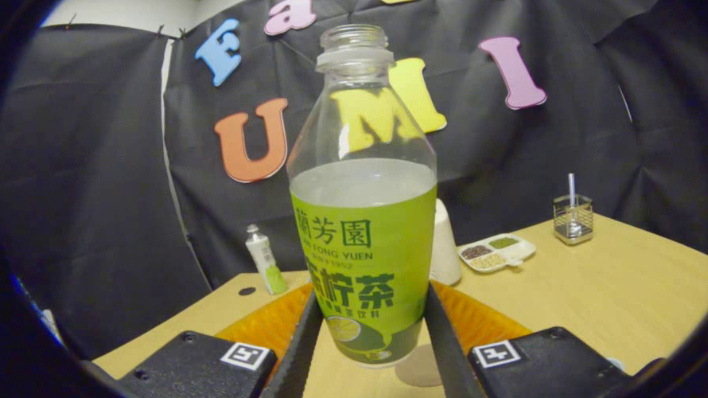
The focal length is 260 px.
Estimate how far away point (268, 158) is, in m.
0.764
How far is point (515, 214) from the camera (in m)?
0.702
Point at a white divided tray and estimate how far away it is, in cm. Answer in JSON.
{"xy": [496, 253], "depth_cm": 50.2}
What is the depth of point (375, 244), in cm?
9.1
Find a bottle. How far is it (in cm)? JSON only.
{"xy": [362, 171], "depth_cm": 9.0}
